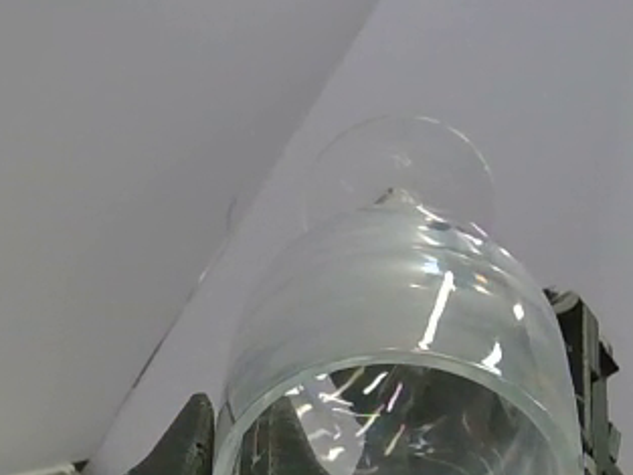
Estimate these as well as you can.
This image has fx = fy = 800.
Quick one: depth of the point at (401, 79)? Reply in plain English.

About 87.9 cm.

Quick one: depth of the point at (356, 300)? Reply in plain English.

About 14.5 cm.

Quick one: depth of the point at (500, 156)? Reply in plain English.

About 81.8 cm.

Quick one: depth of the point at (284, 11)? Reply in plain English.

About 80.7 cm.

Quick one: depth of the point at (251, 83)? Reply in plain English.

About 83.8 cm.

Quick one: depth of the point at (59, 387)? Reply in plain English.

About 91.6 cm.

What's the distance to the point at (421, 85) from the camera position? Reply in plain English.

Close to 86.6 cm.

